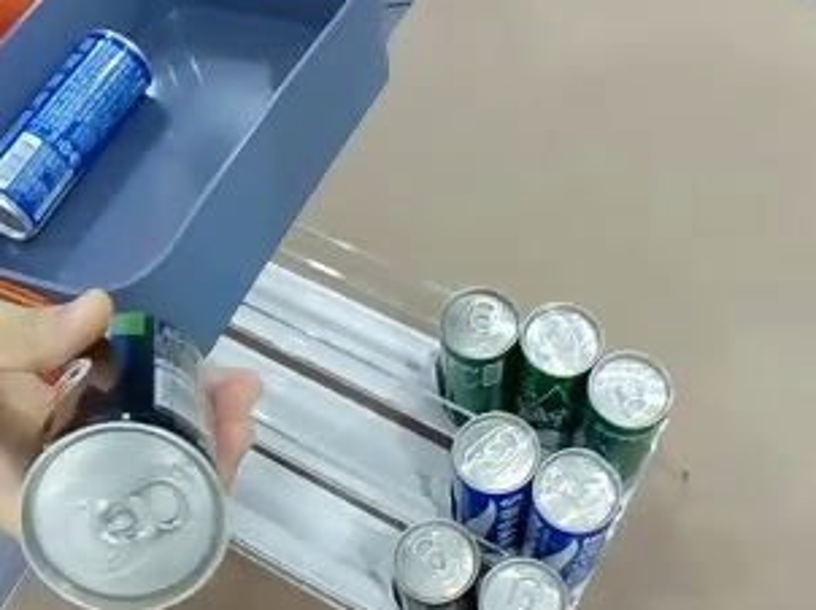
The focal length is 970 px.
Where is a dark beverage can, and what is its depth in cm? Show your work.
Location: (433, 557)
Endpoints: (395, 580), (474, 580)
Size in pixels = 474 - 395 = 79 px
True size: about 4.6 cm
Depth = focal length * true size / size in pixels = 970 * 4.6 / 79 = 56.5 cm
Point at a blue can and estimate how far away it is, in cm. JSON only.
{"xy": [85, 101], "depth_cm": 53.6}
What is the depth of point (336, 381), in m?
0.75
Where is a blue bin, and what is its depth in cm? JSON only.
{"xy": [266, 152], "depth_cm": 47.2}
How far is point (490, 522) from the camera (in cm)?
60.4
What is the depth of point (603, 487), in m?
0.55
